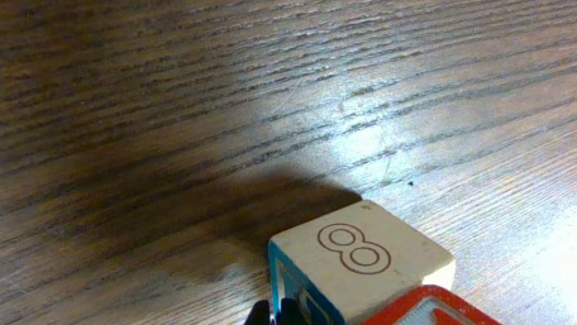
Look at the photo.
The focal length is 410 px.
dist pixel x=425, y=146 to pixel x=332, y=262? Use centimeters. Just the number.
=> 5.0
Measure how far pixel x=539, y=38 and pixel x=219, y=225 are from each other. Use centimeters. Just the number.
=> 11.5
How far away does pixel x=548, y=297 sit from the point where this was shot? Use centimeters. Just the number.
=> 22.8
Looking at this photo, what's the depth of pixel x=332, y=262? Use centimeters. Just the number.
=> 9.2
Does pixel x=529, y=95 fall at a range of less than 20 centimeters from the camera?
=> Yes
